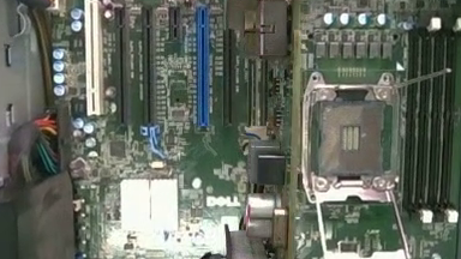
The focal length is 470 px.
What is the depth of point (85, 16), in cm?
34.4
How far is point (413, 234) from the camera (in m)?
0.380
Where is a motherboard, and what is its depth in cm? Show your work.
Location: (169, 92)
Opposite edges: (70, 139), (460, 119)
Apparent size = √((460 - 70)² + (139 - 119)²) = 391 px
Real size ≈ 30.6 cm
Distance from the camera = focal length × real size / apparent size = 470 × 30.6 / 391 = 36.8 cm
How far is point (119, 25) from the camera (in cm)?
35.4
